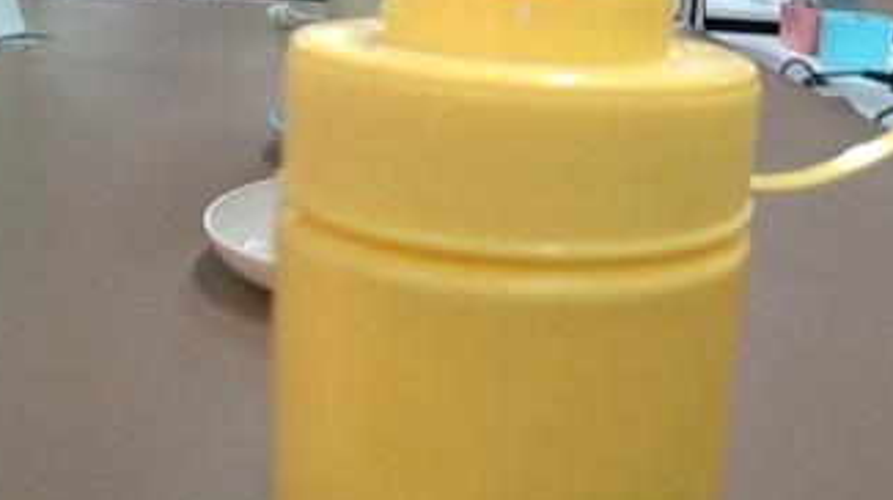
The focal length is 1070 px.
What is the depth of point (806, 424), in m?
0.401
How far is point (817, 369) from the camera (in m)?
0.452
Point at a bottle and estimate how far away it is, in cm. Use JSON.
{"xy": [515, 182], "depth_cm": 11.8}
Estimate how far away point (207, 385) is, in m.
0.400
